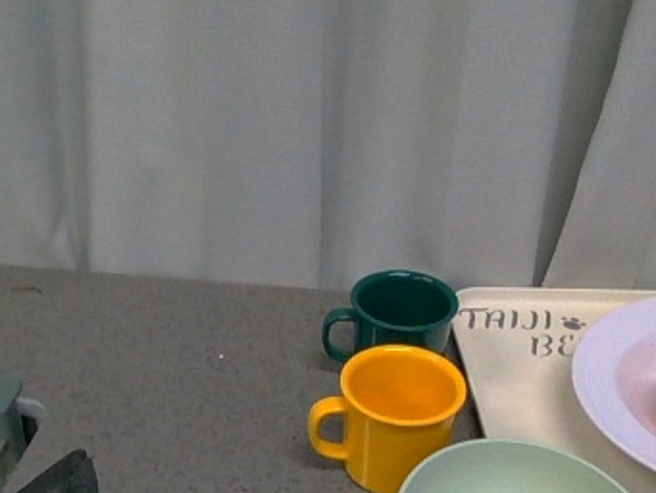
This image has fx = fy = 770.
distance from camera to point <422, 351> ... 19 inches
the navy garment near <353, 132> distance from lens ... no navy garment in view
point <558, 418> camera depth ... 21 inches
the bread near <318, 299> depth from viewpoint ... can't see any bread
